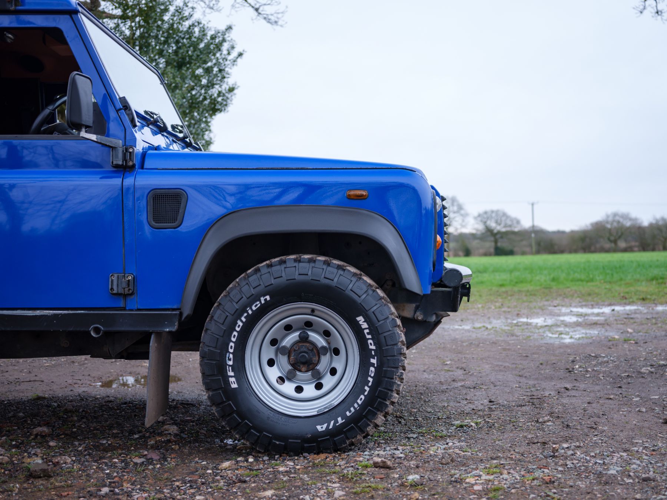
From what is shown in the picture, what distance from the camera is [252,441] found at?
10.7 ft

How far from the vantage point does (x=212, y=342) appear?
3.30 meters

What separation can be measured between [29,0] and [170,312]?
82.1 inches

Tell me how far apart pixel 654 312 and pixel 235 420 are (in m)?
10.3

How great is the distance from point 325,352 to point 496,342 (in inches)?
220

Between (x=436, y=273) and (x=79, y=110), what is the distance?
2.34 meters

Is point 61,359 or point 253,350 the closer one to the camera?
point 253,350

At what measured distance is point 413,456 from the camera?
3.24m

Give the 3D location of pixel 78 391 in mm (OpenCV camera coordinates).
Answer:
(-2381, 1321, 5289)

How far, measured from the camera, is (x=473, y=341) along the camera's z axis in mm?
8500

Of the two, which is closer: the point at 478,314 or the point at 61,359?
the point at 61,359

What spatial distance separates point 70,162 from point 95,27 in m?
1.00

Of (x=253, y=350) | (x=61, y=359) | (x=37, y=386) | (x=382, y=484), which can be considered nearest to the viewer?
(x=382, y=484)

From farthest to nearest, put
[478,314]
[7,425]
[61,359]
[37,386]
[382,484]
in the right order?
[478,314] → [61,359] → [37,386] → [7,425] → [382,484]

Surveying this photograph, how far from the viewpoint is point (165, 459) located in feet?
10.9

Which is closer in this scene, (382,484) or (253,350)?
(382,484)

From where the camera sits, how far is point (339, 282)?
10.8 feet

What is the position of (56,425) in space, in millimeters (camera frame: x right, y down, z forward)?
(-1987, 1258, 4066)

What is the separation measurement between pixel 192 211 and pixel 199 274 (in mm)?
369

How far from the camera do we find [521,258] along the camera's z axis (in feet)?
209

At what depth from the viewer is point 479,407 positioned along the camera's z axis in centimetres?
454

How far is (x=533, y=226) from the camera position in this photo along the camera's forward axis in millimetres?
78625

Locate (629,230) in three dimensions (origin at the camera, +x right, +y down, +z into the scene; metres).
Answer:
(35.23, -2.27, 67.31)
